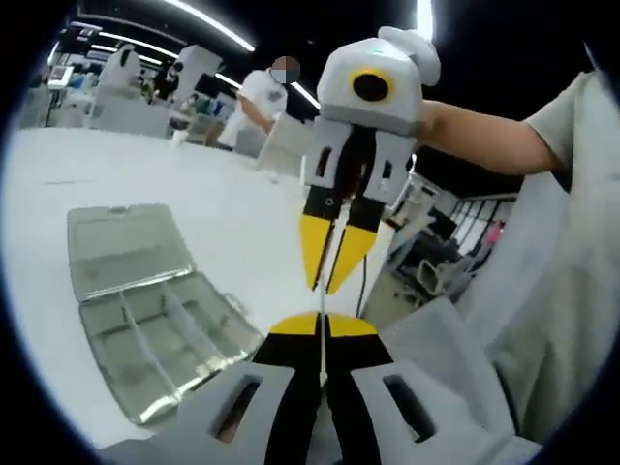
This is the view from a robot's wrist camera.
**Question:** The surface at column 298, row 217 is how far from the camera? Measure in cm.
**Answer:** approximately 74.4 cm

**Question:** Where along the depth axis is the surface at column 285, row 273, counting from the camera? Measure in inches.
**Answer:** approximately 15.3 in

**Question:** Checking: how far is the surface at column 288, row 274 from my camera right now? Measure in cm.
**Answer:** approximately 39.2 cm

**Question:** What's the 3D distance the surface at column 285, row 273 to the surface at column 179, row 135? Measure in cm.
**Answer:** approximately 84.3 cm

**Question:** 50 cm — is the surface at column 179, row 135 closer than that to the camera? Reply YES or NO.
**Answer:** NO

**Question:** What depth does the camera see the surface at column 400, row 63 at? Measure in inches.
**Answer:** approximately 3.3 in

